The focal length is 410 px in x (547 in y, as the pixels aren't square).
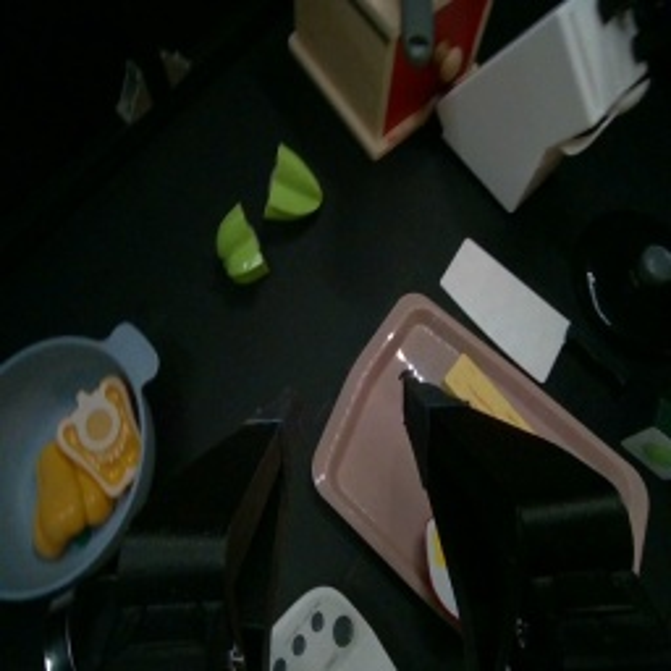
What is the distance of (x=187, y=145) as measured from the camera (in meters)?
0.405

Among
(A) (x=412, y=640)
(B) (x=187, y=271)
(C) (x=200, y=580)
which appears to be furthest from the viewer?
(B) (x=187, y=271)

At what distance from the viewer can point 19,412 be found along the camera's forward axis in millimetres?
300

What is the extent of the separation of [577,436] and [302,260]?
244 mm

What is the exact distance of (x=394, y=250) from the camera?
1.217ft

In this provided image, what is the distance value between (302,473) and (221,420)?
71 mm

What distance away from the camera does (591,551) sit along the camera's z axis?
2.79 inches

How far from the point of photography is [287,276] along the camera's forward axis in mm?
360

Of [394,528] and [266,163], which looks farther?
[266,163]

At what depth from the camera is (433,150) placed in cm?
40.9

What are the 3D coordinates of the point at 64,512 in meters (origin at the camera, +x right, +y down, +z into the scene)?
(-0.181, 0.087, 0.270)

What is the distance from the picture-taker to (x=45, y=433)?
12.18 inches

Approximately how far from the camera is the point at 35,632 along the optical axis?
278 millimetres

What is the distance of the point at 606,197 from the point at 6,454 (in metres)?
0.539

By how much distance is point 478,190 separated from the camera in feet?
1.300

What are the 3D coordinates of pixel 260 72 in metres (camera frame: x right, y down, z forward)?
(-0.082, -0.215, 0.438)

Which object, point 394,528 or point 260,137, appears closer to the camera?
point 394,528

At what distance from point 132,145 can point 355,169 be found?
22.1 cm

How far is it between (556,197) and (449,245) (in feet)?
0.390

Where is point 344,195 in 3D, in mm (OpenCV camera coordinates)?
(7, -102, 389)

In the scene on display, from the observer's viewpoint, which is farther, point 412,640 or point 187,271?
point 187,271

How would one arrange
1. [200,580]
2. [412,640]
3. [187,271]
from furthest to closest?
[187,271] → [412,640] → [200,580]

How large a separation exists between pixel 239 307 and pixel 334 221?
105 mm
